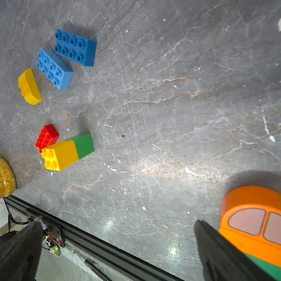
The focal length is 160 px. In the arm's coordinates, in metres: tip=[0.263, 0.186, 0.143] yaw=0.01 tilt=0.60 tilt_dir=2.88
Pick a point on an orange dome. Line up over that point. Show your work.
Orange dome: at (264, 218)
Spot straight below the gripper: (178, 153)
Gap right in the picture: about 0.088 m
Gap up in the picture: about -0.030 m
Picture right, in the arm's axes = (cos(yaw), sin(yaw)) = (cos(0.01), sin(0.01)) = (1.000, 0.010)
Picture up, in the arm's axes = (-sin(yaw), cos(yaw)) = (-0.010, 1.000)
Move = gap right * picture right + gap up * picture up = 0.088 * (1.000, 0.010) + (-0.030) * (-0.010, 1.000) = (0.088, -0.029) m
New position = tip + move = (0.263, 0.186) + (0.088, -0.029) = (0.351, 0.157) m
Distance to move = sqrt(0.088^2 + (-0.029)^2) = 0.093 m
Lined up already (within 0.02 m)? 0.093 >= 0.02, so no
